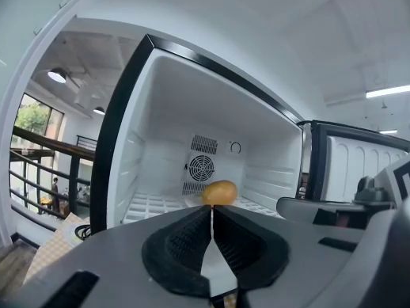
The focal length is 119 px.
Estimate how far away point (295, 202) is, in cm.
11.6
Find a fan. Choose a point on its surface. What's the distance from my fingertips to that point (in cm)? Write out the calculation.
Where the fingertips would meet: at (219, 202), depth ≈ 11.0 cm
Fan: at (201, 166), depth ≈ 37.4 cm
Ahead = object depth - fingertip depth = 37.4 - 11.0 = 26.4 cm
Right of the fingertips ≈ -4.0 cm
Down from the fingertips ≈ 0.6 cm
Total distance = √(ahead² + right² + down²) = √(26.4² + (-4.0)² + 0.6²) = 26.7 cm
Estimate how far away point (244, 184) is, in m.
0.423
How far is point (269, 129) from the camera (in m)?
0.314
